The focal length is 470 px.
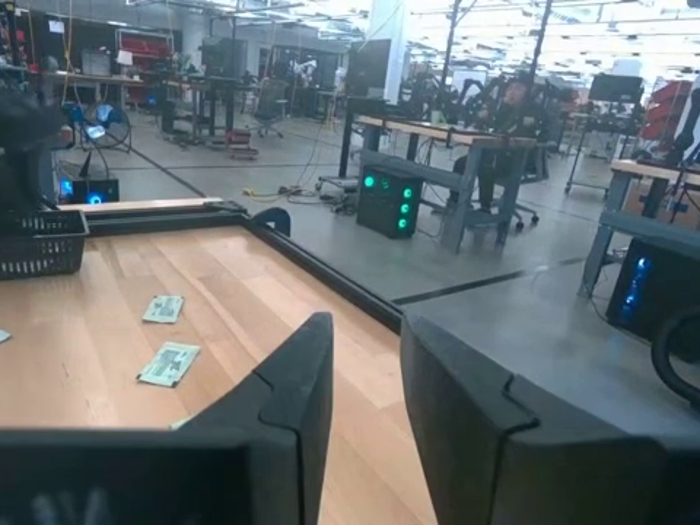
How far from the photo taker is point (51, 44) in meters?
3.475

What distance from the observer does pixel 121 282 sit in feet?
1.815

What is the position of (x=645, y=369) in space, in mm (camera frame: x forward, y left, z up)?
(2264, -1353, -493)

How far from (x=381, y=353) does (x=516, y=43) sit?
13.464ft

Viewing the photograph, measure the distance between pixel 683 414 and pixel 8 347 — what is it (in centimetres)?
232.3

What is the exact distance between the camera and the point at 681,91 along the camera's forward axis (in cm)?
286.6

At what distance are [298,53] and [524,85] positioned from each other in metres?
2.263

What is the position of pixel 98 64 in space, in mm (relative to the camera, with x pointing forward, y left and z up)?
(3855, 2161, 1697)

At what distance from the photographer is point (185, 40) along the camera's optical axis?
4205 mm

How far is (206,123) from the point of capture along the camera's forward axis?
15.090ft

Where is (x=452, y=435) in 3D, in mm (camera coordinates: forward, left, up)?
(76, -16, -27)

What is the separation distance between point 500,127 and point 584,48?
5.311 ft

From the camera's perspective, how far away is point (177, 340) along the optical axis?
0.452m

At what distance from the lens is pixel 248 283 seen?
596 millimetres

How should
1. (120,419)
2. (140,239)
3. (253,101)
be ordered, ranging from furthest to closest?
1. (253,101)
2. (140,239)
3. (120,419)

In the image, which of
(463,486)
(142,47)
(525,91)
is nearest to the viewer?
(463,486)

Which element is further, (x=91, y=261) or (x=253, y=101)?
(x=253, y=101)

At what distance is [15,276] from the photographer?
516mm

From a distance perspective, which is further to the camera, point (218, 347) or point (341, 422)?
point (218, 347)

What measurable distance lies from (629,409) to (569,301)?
1.023 meters

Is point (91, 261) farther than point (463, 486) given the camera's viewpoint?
Yes

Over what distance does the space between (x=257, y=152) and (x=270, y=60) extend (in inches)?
34.40

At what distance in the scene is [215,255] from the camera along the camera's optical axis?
26.23 inches
